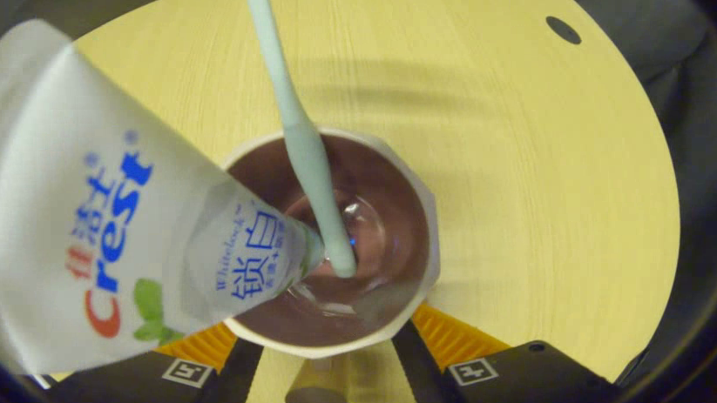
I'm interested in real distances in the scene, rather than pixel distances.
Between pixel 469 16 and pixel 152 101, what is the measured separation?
0.353 m

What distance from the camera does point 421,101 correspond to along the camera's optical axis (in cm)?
20.8

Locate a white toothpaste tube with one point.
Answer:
(77, 207)

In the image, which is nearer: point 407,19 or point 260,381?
point 260,381

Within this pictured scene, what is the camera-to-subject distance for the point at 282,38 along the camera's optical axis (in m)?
0.215

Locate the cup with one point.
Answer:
(382, 159)

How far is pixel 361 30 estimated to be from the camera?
21.8cm

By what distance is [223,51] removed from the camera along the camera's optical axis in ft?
0.690

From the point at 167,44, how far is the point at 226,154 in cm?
19.2

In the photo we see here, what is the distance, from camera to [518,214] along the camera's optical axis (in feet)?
0.649

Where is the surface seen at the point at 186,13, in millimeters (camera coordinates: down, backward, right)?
(-258, -215, -204)

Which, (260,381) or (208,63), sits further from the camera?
(208,63)

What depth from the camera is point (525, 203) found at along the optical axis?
199 mm

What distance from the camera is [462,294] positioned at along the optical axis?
189mm

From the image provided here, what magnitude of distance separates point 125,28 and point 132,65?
13.0cm

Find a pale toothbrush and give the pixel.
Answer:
(286, 93)

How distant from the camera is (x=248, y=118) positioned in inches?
7.92

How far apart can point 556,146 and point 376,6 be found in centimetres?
23.9

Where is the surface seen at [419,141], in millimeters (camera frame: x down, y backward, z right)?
(-51, -204, 47)
